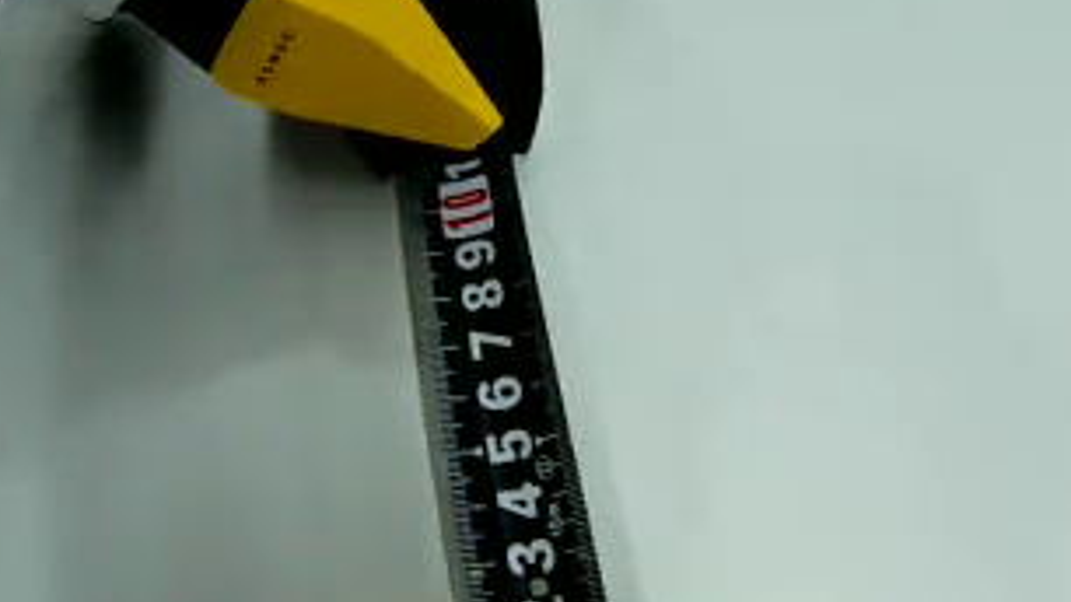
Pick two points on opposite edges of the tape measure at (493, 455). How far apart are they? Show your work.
Real size: about 2.3 cm
Opposite edges: (434, 468), (567, 439)
Size in pixels = sqrt((567 - 434)^2 + (468 - 439)^2) = 136 px
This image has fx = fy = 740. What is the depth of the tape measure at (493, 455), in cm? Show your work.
Depth = focal length * real size / size in pixels = 740 * 2.3 / 136 = 12.5 cm
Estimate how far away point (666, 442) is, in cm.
14.1
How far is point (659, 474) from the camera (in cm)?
13.9
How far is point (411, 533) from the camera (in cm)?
13.6
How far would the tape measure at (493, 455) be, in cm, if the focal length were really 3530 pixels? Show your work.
Depth = focal length * real size / size in pixels = 3530 * 2.3 / 136 = 59.7 cm
